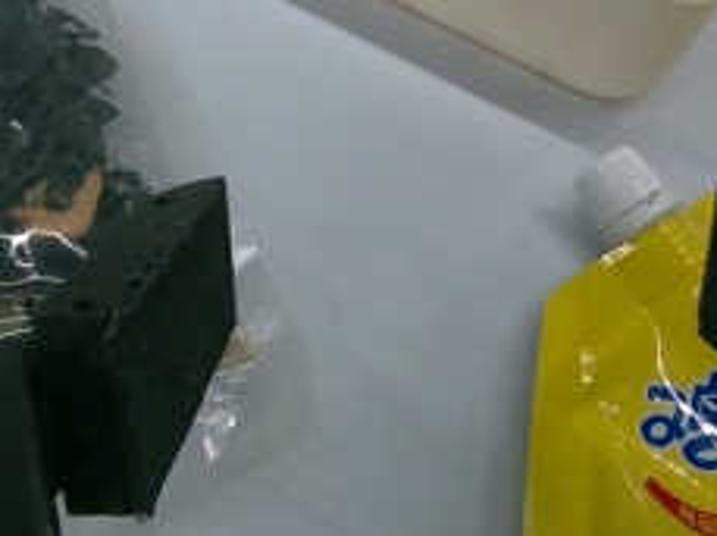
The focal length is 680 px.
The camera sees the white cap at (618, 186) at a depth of 0.171 m.
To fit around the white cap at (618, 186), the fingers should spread 0.019 m.
